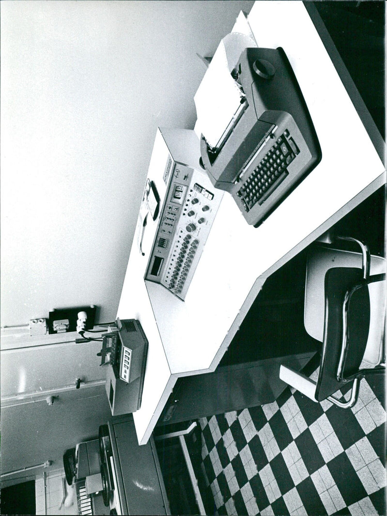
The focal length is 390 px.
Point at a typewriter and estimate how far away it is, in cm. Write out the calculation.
Pixel: (263, 136)
Edges: (252, 224), (275, 50)
Apparent span = sqrt((275 - 252)^2 + (224 - 50)^2) = 176 px
Real span ≈ 48.9 cm
Distance = focal length * real span / apparent span = 390 * 48.9 / 176 = 108.4 cm
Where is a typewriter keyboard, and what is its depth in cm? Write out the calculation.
Pixel: (268, 172)
Edges: (244, 206), (292, 138)
Apparent span = sqrt((292 - 244)^2 + (206 - 138)^2) = 83 px
Real span ≈ 24.0 cm
Distance = focal length * real span / apparent span = 390 * 24.0 / 83 = 112.8 cm
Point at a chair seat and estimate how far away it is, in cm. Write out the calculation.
Pixel: (318, 302)
Edges: (314, 249), (381, 358)
Apparent span = sqrt((381 - 314)^2 + (358 - 249)^2) = 128 px
Real span ≈ 46.2 cm
Distance = focal length * real span / apparent span = 390 * 46.2 / 128 = 140.8 cm
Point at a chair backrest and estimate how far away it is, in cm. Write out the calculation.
Pixel: (336, 328)
Edges: (330, 395), (350, 267)
Apparent span = sqrt((350 - 330)^2 + (395 - 267)^2) = 130 px
Real span ≈ 37.1 cm
Distance = focal length * real span / apparent span = 390 * 37.1 / 130 = 111.3 cm
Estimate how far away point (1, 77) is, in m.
1.40
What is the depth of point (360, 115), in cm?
86.8
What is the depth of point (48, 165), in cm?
167.2
